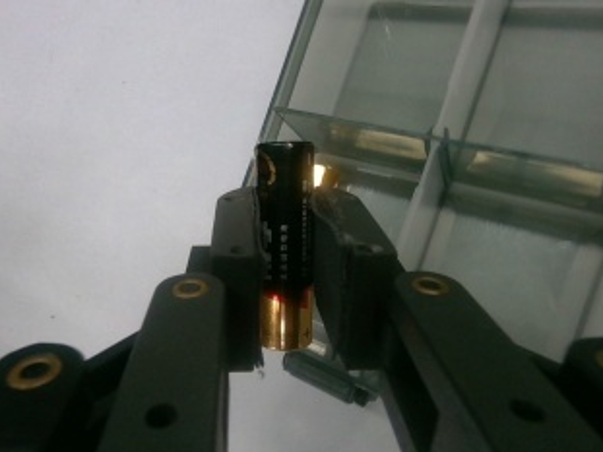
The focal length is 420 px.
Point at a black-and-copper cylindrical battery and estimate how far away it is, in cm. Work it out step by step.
Pixel: (284, 158)
Endpoints: (285, 142), (285, 350)
Span in pixels = 350 - 142 = 208 px
Actual span: about 4.7 cm
Distance = focal length * actual span / span in pixels = 420 * 4.7 / 208 = 9.5 cm
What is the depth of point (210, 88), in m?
0.194
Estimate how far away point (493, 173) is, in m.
0.117
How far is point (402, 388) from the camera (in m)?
0.071
